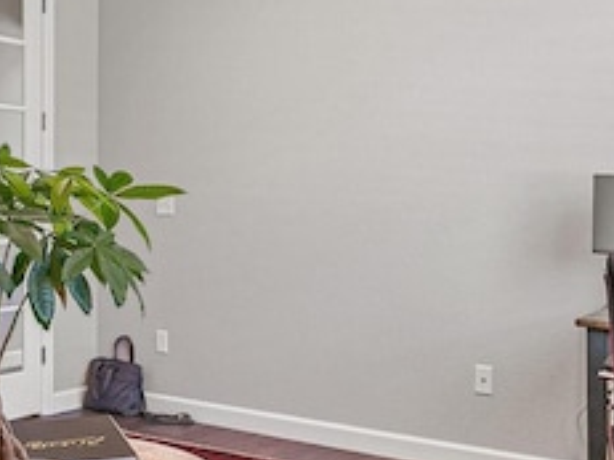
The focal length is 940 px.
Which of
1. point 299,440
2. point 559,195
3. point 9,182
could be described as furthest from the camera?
point 299,440

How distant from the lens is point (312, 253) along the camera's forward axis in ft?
14.1

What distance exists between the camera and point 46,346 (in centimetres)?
476

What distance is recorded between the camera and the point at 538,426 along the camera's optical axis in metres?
3.68

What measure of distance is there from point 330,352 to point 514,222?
3.43ft

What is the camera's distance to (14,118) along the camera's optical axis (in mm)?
4584

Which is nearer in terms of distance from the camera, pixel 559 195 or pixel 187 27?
pixel 559 195

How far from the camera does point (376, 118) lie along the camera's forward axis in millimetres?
4077

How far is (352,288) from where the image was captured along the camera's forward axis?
4165 millimetres

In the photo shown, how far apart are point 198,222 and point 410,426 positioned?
1446mm

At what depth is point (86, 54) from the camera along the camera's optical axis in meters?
4.93

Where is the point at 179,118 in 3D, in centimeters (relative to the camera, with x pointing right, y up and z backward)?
(-65, 57, -470)

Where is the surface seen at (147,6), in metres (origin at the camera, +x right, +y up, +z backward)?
(-0.83, 1.17, -4.79)

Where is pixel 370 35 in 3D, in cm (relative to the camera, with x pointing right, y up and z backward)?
(28, 86, -407)

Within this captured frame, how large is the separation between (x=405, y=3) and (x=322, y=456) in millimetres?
1953

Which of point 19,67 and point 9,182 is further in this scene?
point 19,67

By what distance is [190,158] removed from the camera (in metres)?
4.67

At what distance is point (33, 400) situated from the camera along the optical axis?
4714mm

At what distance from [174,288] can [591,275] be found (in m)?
2.09

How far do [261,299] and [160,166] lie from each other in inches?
35.5

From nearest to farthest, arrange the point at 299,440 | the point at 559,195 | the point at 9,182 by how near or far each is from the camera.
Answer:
the point at 9,182
the point at 559,195
the point at 299,440

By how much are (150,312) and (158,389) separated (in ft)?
1.28

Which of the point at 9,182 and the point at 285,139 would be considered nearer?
the point at 9,182
